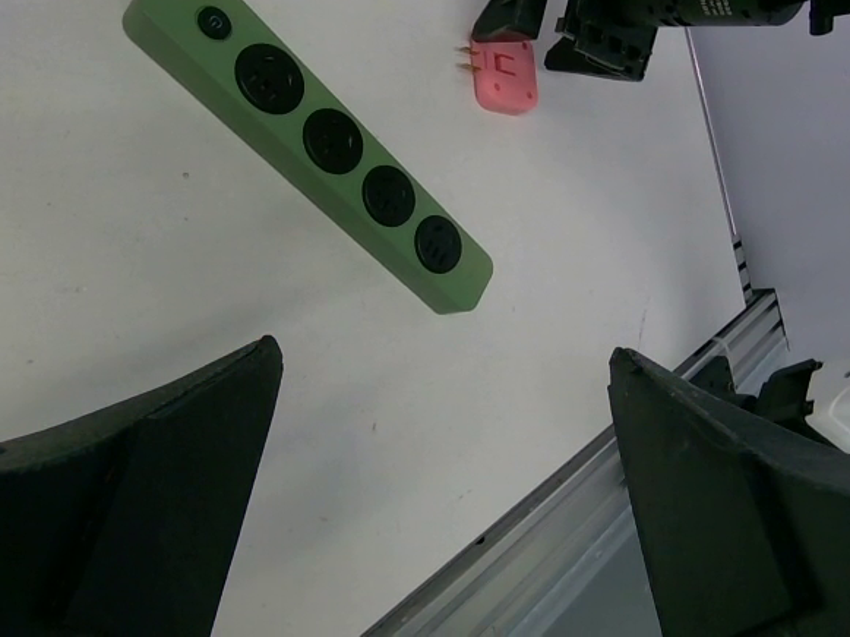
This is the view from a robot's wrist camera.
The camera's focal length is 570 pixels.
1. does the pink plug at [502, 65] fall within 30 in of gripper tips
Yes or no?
Yes
